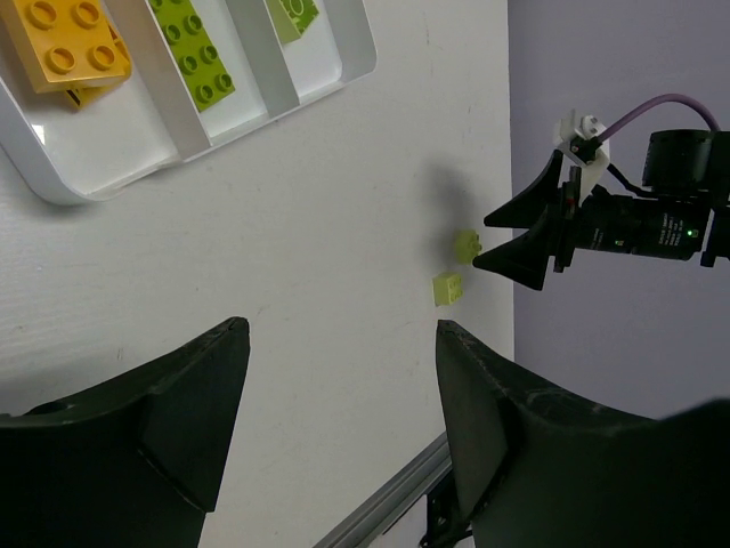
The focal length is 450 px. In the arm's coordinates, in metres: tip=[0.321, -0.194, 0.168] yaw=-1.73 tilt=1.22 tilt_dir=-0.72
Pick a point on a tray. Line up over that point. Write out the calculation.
Tray: pixel (343, 69)
Going straight down, the gripper lands at: (116, 315)
Gap right in the image ≈ 0.173 m
Gap up in the image ≈ 0.199 m
Image right, in the arm's axes = (cos(yaw), sin(yaw)) = (cos(-1.73), sin(-1.73)) = (-0.159, -0.987)
Image up, in the arm's axes = (-sin(yaw), cos(yaw)) = (0.987, -0.159)
Move = gap right × image right + gap up × image up = 0.173 × (-0.159, -0.987) + 0.199 × (0.987, -0.159) = (0.169, -0.202) m
Goal = tip + move = (0.321, -0.194) + (0.169, -0.202) = (0.490, -0.396) m
Distance to move = √(0.169² + (-0.202)²) = 0.263 m
Already lined up (within 0.02 m)? 0.263 ≥ 0.02, so no
